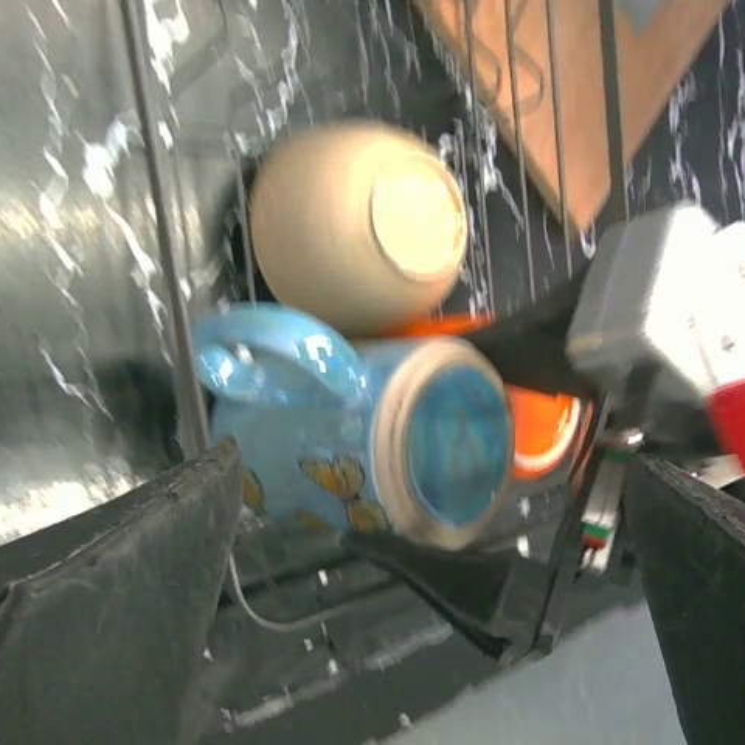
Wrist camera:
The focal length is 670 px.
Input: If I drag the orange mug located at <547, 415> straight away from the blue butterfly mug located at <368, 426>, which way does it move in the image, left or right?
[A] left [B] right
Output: [B] right
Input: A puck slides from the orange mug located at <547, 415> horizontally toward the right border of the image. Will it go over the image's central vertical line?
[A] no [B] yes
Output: [A] no
